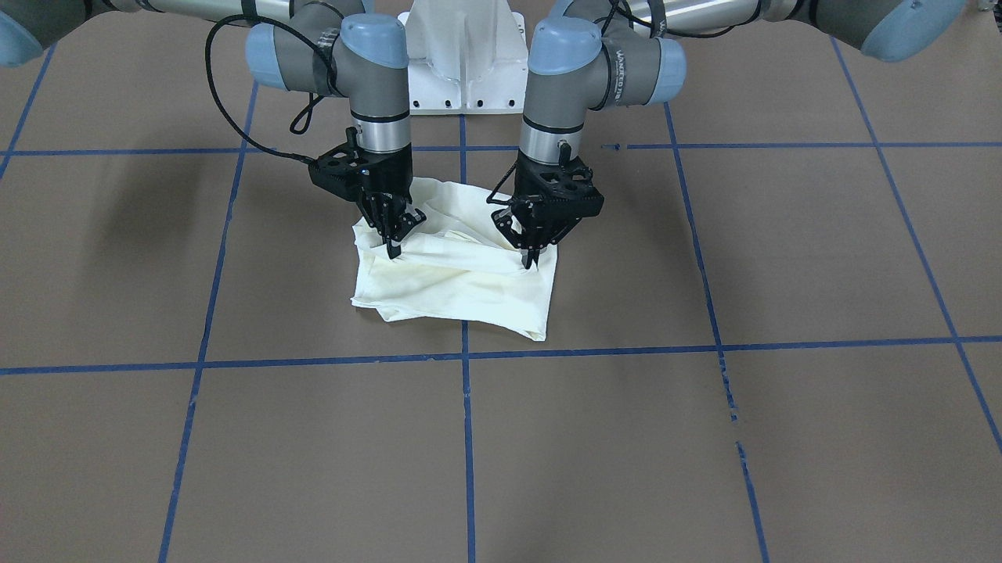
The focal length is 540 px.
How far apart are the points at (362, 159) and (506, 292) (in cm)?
29.4
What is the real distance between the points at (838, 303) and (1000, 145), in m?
0.546
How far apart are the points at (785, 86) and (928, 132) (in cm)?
28.7
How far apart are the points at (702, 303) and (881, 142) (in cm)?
54.3
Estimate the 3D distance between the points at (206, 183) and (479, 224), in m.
0.484
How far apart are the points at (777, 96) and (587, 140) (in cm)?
41.0
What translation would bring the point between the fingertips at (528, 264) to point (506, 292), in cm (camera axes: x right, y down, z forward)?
-3.4, 4.1, 3.7
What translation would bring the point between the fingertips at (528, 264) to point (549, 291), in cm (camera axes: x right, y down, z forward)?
3.8, 4.0, 7.2
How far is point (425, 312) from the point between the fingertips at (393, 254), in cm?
10.3
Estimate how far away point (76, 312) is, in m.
0.832
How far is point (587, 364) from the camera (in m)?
0.839
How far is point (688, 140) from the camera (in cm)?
102.5
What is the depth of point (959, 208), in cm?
100.1
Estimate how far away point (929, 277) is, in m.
0.928
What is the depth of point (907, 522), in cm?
75.8
